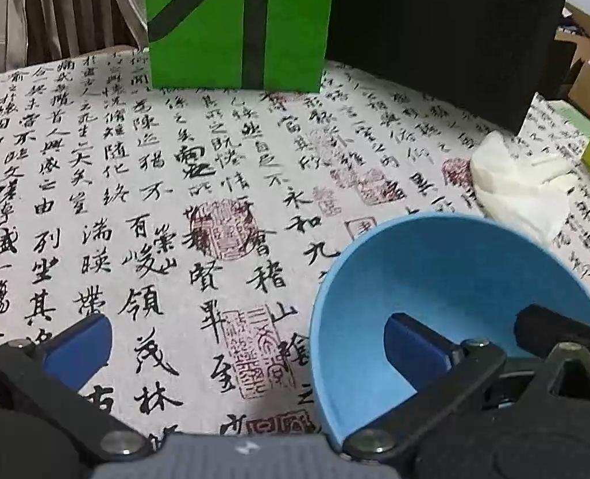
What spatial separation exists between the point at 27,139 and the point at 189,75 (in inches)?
6.85

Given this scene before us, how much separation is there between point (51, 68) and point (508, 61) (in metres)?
0.52

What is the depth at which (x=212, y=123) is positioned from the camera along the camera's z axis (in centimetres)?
37.2

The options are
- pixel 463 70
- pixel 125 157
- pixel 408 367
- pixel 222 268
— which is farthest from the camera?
pixel 463 70

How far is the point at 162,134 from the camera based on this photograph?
1.162 ft

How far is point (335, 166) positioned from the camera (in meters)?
0.35

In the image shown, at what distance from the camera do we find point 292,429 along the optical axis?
0.20 meters

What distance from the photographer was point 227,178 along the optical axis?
323 mm

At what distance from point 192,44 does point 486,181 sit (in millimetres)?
301

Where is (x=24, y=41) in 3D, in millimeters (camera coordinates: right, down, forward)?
(-682, -503, 851)

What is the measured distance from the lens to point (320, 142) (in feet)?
1.21

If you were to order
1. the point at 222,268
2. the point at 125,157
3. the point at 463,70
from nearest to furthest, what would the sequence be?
the point at 222,268 → the point at 125,157 → the point at 463,70

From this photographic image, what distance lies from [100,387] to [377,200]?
0.766ft

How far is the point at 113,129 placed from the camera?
0.35m

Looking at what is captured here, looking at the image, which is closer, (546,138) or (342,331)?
(342,331)

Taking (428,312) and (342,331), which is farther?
(428,312)

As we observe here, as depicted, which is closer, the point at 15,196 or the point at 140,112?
the point at 15,196

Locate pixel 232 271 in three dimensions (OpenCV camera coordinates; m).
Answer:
(-0.038, 0.020, 0.265)

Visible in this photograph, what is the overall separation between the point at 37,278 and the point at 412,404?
248mm

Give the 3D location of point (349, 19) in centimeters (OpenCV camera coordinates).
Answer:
(6.8, -25.0, 44.6)

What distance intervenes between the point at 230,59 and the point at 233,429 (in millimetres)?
338

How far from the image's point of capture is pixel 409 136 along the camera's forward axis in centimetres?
39.4

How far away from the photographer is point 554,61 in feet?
5.08
